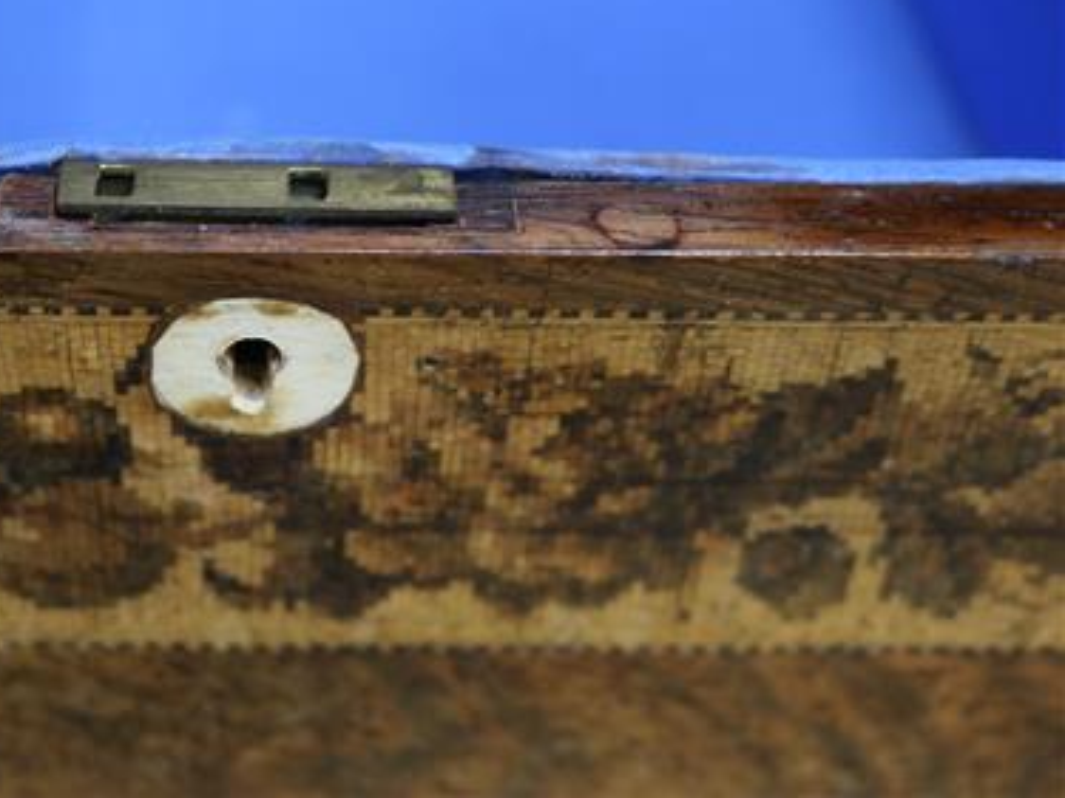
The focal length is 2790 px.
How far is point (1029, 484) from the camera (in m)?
0.28
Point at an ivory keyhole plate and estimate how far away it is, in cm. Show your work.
Location: (254, 367)
Endpoints: (151, 367), (359, 364)
Size in the image = sqrt((359 - 151)**2 + (367 - 364)**2) = 208 px
True size ~ 2.0 cm
Depth = focal length * true size / size in the image = 2790 * 2.0 / 208 = 26.8 cm
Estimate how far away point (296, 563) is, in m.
0.29
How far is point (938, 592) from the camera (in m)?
0.30
